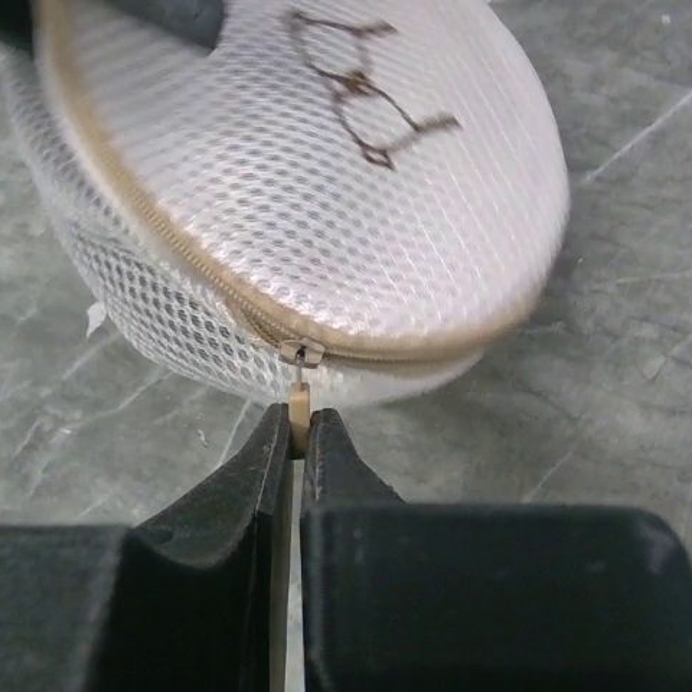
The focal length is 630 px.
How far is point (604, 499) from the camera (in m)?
0.223
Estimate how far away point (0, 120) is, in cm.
31.4
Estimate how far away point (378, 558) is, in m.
0.032
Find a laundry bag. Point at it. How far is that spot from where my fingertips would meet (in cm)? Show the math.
Where the fingertips would meet: at (307, 422), depth ~ 14.9 cm
Laundry bag: at (300, 180), depth ~ 14.6 cm
Forward = object depth - fingertip depth = 14.6 - 14.9 = -0.3 cm
Right of the fingertips ~ -0.1 cm
Down from the fingertips ~ -5.7 cm
Total distance = sqrt(forward**2 + right**2 + down**2) = sqrt((-0.3)**2 + (-0.1)**2 + (-5.7)**2) = 5.7 cm
